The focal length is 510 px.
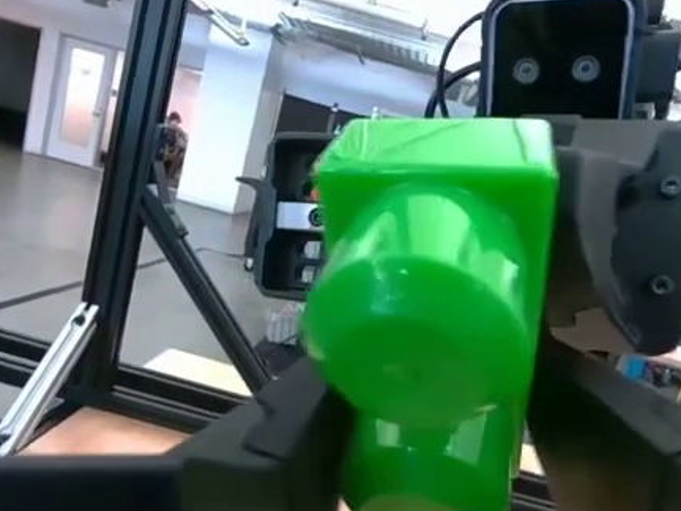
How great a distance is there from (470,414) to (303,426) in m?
0.02

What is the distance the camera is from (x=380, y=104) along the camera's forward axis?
476.9cm

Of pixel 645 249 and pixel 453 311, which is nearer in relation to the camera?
pixel 453 311

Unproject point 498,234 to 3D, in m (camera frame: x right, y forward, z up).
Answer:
(0.021, 0.065, 0.003)

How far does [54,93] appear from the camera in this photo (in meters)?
4.96

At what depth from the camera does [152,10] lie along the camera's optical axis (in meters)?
0.47

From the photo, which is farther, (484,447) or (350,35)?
(350,35)

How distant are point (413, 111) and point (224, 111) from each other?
1.80 m

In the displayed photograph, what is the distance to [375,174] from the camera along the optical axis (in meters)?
0.07

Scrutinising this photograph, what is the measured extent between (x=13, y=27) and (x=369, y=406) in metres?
6.05

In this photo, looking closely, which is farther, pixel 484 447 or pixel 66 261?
pixel 66 261

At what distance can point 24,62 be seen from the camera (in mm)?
4912

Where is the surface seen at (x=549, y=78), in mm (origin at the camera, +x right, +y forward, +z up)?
(70, 164, 59)

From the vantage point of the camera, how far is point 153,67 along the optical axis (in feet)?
1.57

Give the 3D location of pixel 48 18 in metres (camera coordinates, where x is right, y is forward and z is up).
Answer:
(-2.673, 4.918, 2.182)

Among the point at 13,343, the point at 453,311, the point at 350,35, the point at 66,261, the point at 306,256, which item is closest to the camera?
the point at 453,311

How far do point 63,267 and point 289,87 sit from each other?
8.620 feet

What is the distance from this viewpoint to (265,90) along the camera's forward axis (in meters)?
4.89

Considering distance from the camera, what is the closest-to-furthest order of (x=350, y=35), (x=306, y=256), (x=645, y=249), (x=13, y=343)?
(x=645, y=249)
(x=306, y=256)
(x=13, y=343)
(x=350, y=35)

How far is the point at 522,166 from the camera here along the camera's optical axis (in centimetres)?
6.6

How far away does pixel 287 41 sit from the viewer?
4.84 metres

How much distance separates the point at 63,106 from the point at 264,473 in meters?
5.72
